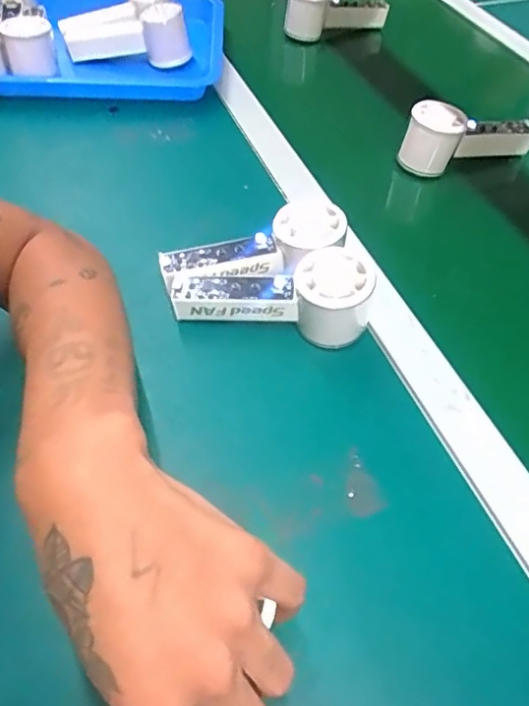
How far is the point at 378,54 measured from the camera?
845mm

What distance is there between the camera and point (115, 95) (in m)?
0.648

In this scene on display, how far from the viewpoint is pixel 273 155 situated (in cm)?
59.4

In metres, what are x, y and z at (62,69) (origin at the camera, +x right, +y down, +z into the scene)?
(-0.255, -0.358, 0.668)

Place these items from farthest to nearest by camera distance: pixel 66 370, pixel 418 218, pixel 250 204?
pixel 418 218
pixel 250 204
pixel 66 370

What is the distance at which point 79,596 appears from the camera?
0.205m

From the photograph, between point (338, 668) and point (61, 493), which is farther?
point (338, 668)

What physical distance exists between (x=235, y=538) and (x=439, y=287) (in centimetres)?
51.8

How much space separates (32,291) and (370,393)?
24.4cm

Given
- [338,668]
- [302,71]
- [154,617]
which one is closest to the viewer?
[154,617]

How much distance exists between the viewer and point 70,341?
0.905 feet

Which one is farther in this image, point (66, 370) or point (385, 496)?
point (385, 496)

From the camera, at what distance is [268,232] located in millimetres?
441

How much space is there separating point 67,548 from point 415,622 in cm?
21.5

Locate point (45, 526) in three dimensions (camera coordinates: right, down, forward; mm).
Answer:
(-84, 67, 212)

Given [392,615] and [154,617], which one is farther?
[392,615]

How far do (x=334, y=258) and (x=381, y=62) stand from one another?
1.969 ft

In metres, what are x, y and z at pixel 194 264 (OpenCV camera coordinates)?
(-0.056, -0.071, 0.434)

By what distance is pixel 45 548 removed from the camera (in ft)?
0.691

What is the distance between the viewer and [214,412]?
402 millimetres

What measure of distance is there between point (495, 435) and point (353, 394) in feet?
0.329

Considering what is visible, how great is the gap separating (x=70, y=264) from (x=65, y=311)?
57 millimetres

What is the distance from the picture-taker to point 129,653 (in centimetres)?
19.7
